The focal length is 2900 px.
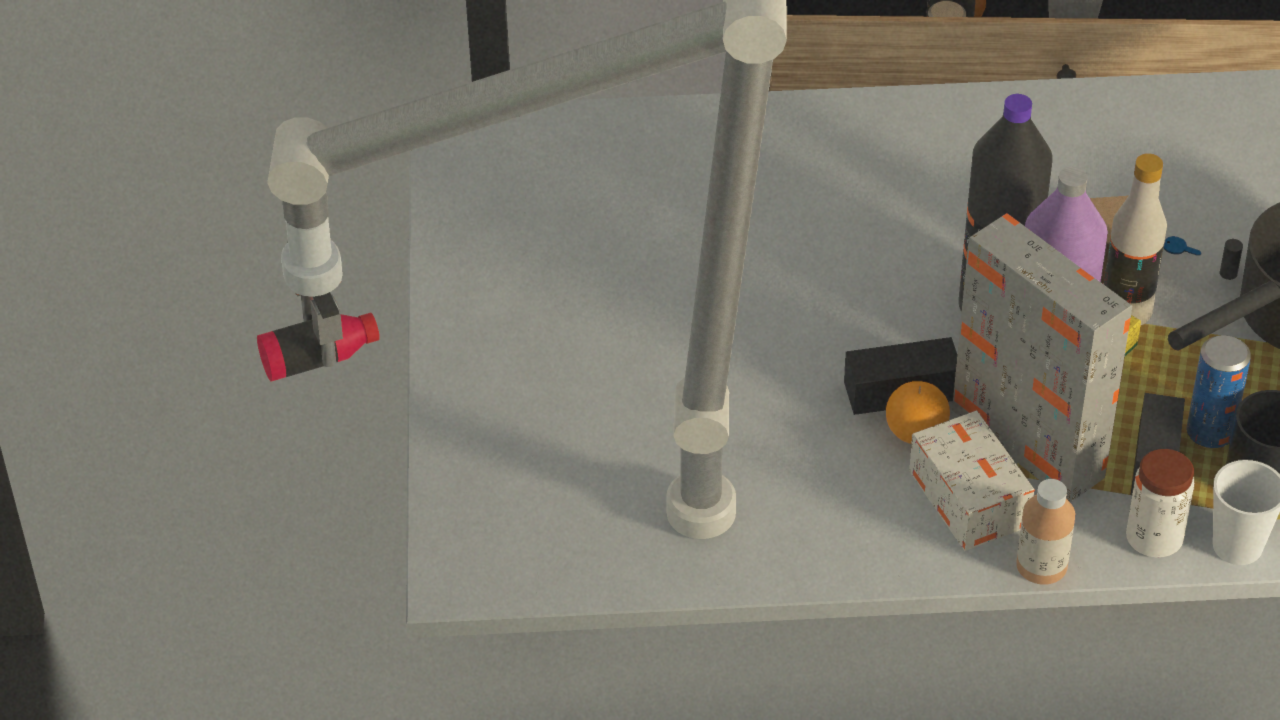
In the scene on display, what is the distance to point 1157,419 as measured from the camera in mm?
3165

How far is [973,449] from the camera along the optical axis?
10.271 feet

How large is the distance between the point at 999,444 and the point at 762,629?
0.856m

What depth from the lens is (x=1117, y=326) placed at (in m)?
2.987

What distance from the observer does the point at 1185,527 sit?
3.092 meters

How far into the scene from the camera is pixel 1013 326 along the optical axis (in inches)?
120.87

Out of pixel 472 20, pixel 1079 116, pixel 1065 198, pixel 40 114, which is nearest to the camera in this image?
pixel 1065 198

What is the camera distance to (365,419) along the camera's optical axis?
4.183 meters

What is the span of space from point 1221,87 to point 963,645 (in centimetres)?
82.6

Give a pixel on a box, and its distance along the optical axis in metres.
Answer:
(1040, 354), 3.056 metres

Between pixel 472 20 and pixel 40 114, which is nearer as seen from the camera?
pixel 472 20

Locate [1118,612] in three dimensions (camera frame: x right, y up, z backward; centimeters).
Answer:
(64.7, -34.1, -392.6)

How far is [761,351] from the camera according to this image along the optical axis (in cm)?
332.0

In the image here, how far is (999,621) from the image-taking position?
3919mm

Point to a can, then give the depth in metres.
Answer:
[1217, 391], 3.137 metres

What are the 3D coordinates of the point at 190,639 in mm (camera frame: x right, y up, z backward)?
(-606, -377, -3916)

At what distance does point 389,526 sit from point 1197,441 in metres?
1.287

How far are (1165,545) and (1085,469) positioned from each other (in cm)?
12.1

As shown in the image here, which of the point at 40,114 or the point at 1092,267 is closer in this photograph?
the point at 1092,267
